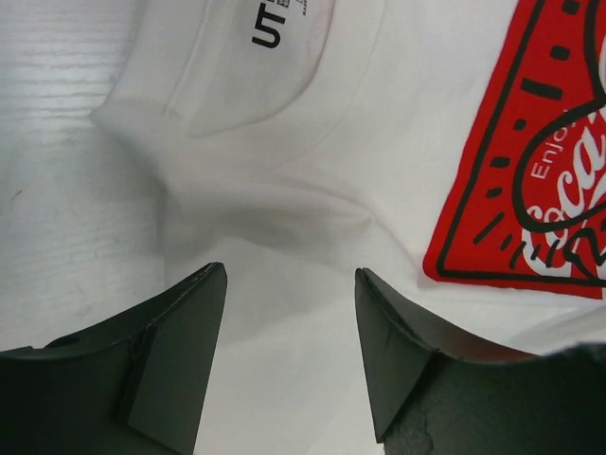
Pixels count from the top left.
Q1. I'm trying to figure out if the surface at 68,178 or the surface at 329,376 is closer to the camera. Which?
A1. the surface at 68,178

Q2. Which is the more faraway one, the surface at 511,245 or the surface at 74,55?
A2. the surface at 511,245

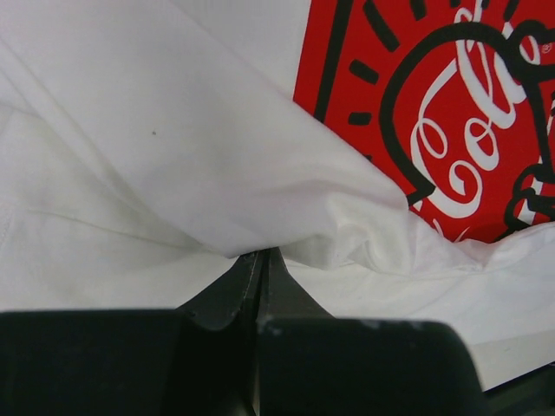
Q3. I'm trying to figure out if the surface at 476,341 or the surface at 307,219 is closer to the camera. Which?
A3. the surface at 307,219

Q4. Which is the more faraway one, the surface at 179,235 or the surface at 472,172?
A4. the surface at 472,172

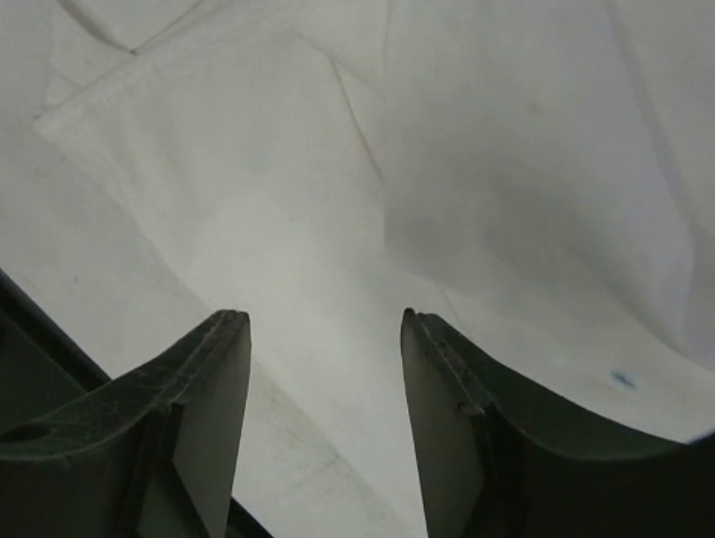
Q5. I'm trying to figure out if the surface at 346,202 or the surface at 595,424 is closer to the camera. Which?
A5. the surface at 595,424

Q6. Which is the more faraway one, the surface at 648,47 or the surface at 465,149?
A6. the surface at 465,149

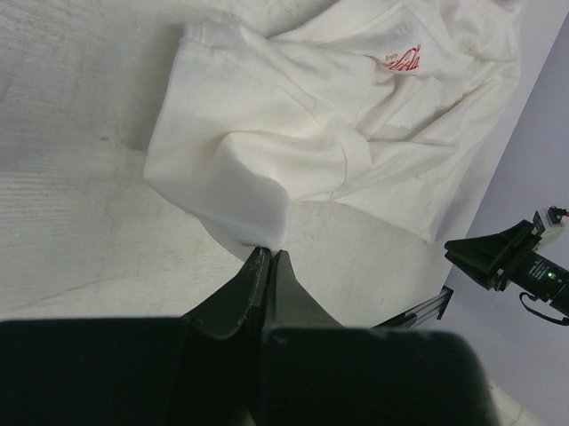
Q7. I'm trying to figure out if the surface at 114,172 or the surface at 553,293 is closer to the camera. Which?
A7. the surface at 114,172

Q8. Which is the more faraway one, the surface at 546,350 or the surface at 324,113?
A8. the surface at 546,350

